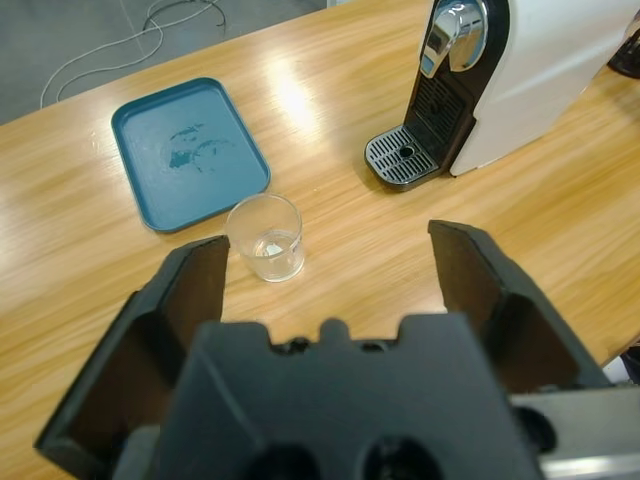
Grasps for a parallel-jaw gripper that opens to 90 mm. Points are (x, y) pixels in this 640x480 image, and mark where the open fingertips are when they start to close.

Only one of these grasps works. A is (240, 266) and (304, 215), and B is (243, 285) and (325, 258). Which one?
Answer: A

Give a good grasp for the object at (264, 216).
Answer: [[229, 249], [307, 219]]

